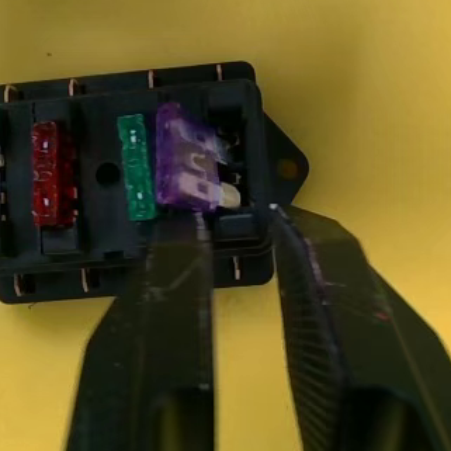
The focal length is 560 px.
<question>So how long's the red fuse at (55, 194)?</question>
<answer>approximately 2.1 cm</answer>
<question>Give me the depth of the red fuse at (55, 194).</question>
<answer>approximately 11.0 cm</answer>
